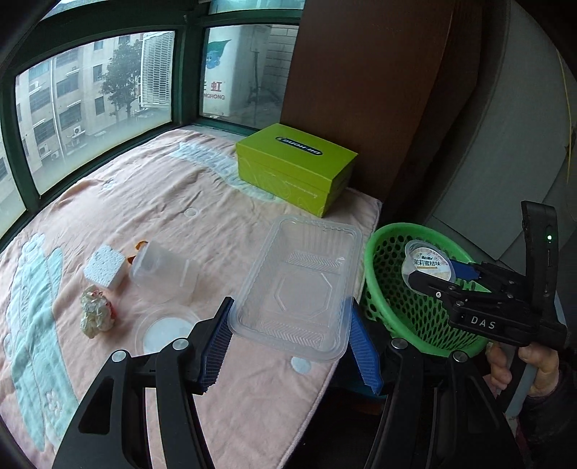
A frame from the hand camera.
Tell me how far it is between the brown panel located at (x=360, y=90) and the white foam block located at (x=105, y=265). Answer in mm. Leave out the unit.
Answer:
540
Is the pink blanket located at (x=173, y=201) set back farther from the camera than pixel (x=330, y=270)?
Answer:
yes
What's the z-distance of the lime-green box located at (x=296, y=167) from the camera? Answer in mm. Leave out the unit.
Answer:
357
